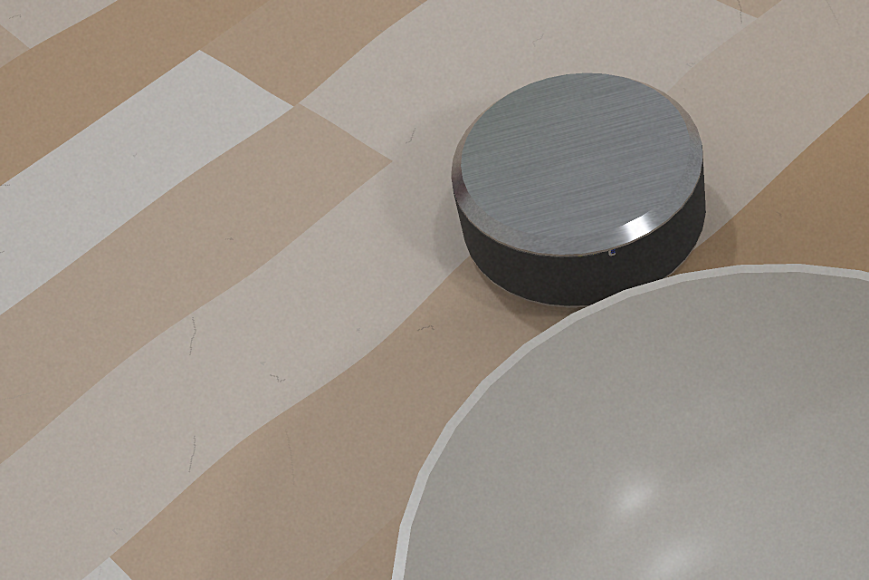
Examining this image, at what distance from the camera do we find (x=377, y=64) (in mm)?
618

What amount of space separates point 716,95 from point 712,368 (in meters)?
0.159

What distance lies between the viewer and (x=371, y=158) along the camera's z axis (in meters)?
0.584

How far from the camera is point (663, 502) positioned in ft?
1.483

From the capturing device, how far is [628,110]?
52.7 centimetres

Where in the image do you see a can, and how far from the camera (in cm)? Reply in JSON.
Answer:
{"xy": [579, 188], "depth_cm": 50.7}

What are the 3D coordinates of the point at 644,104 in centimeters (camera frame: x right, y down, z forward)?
(7.2, -6.3, 52.7)

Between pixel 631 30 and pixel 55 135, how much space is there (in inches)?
9.22

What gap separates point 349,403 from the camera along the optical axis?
0.511m

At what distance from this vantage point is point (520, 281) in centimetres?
51.4

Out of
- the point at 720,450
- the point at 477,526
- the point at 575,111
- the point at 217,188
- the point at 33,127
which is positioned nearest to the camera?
the point at 477,526

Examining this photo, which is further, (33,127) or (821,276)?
(33,127)

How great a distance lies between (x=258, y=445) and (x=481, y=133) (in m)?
0.131

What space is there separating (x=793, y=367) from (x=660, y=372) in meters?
0.038

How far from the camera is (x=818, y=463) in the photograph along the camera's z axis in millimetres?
448

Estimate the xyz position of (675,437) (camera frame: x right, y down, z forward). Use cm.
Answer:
(7.1, 4.3, 45.3)

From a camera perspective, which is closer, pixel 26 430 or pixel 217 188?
pixel 26 430

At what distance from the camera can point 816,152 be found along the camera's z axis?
1.796 ft
